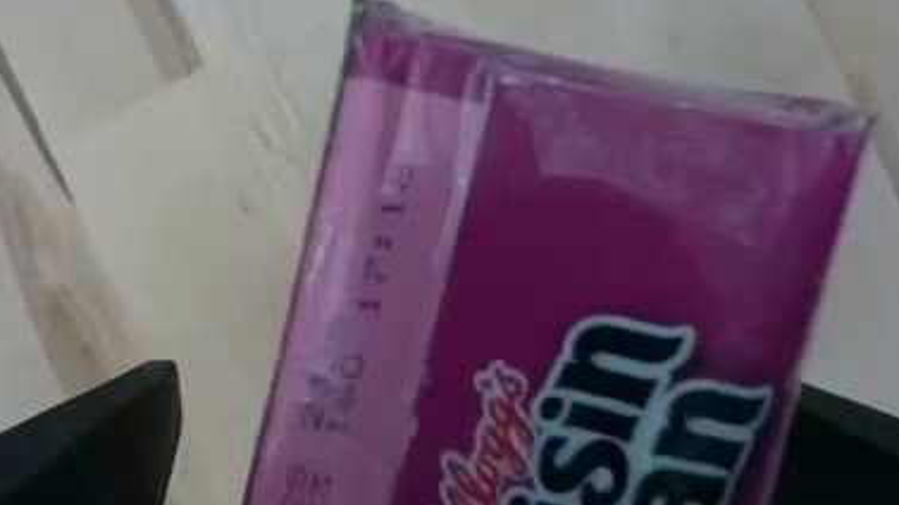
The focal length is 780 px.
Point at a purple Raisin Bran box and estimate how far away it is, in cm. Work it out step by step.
Position in the image: (575, 222)
Edge pixels: (284, 338), (777, 451)
Size in pixels = sqrt((777 - 284)^2 + (451 - 338)^2) = 506 px
Actual size ≈ 4.0 cm
Distance = focal length * actual size / size in pixels = 780 * 4.0 / 506 = 6.2 cm
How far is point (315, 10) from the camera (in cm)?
18.2
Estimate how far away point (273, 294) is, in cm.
18.6
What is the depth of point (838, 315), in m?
0.178
